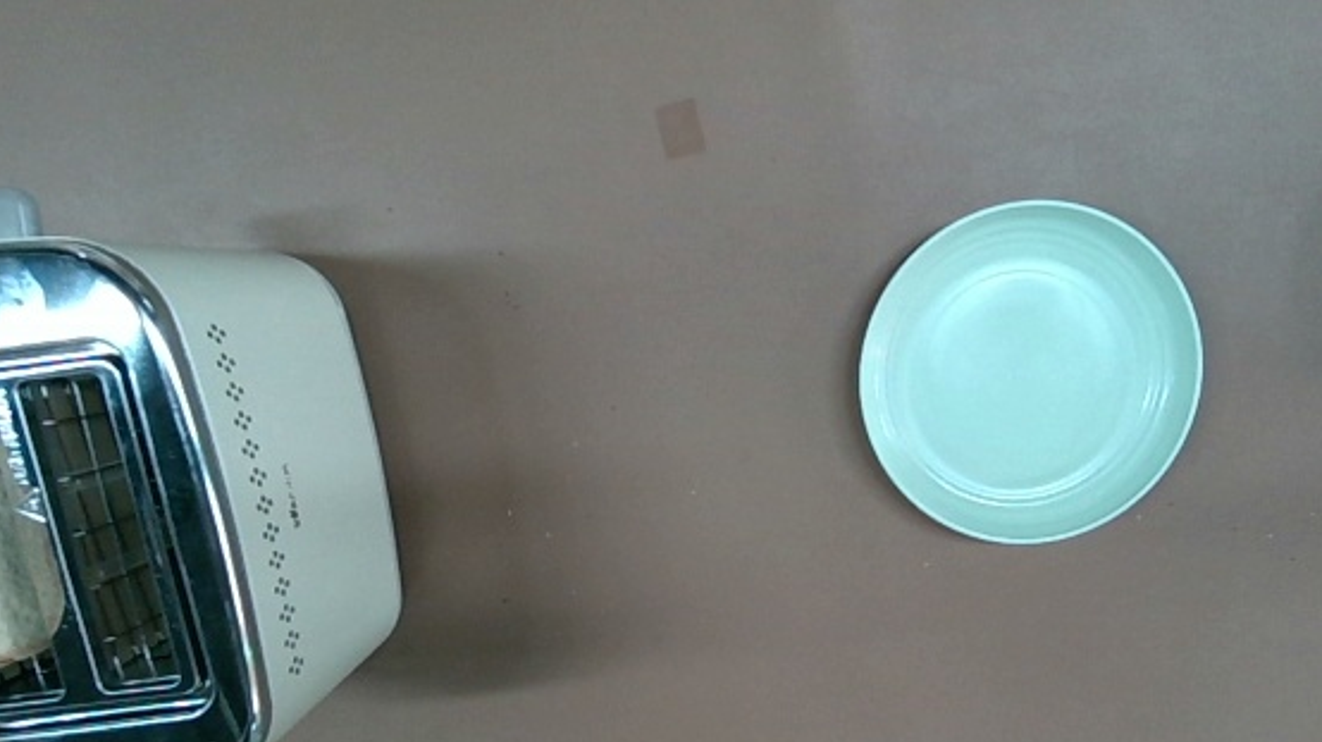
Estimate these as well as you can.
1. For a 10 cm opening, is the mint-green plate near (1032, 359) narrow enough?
No.
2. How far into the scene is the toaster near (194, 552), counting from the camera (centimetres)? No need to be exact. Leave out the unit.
39
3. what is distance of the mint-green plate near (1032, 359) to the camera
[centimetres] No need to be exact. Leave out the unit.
55
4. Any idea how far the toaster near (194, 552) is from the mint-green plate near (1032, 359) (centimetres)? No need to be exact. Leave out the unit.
44
